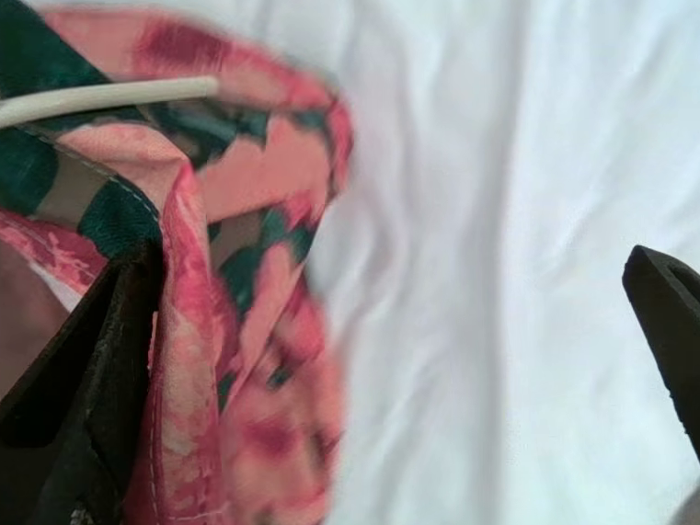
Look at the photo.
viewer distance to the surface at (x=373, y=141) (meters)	0.404
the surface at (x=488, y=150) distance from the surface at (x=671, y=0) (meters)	0.146
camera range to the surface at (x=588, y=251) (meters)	0.406
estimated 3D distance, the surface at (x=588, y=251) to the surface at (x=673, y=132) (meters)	0.094
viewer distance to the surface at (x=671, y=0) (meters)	0.378
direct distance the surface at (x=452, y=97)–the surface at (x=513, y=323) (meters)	0.161
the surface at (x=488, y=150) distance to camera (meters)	0.399
